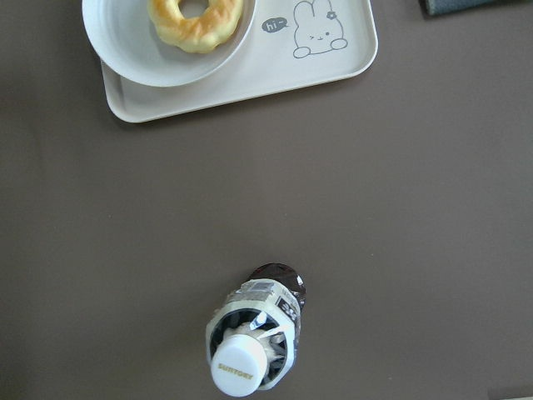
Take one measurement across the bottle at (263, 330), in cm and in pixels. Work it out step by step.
True span ~ 6.1 cm
Endpoints: (209, 322), (298, 336)
Span in pixels = sqrt((298 - 209)**2 + (336 - 322)**2) = 90 px
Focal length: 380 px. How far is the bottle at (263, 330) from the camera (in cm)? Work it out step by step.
Distance = focal length * true span / span in pixels = 380 * 6.1 / 90 = 25.8 cm
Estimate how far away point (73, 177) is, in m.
0.457
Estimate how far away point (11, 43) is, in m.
0.472
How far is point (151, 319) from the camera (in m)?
0.440
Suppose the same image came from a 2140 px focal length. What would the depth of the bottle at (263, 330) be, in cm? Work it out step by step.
Distance = focal length * true span / span in pixels = 2140 * 6.1 / 90 = 145.0 cm
